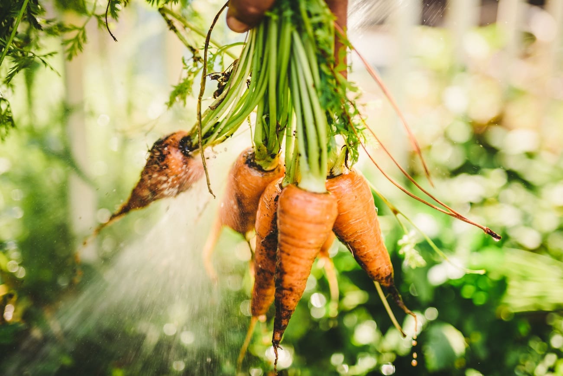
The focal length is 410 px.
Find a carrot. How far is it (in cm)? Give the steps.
Pixel: (264, 260)
Edges: (238, 368), (274, 180)
Span in pixels = √((274 - 238)² + (368 - 180)²) = 191 px
Physical span ≈ 14.5 cm
Distance from the camera = focal length · physical span / span in pixels = 410 · 14.5 / 191 = 31.1 cm
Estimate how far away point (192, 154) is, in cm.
30.6
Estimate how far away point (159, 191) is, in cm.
32.2
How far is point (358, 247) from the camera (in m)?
0.32
